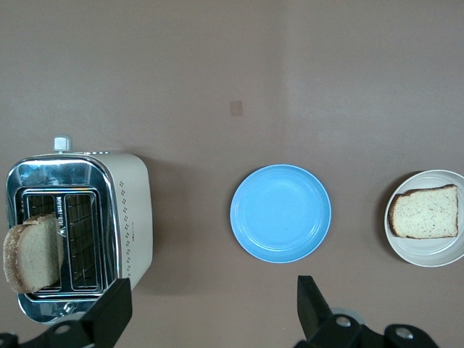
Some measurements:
In a selfie-style mirrored version of this photo, is the toaster on the left side? Answer: no
The toaster gets reached by a sideways scan starting at the image centre if the scan goes which way, right or left? Answer: left
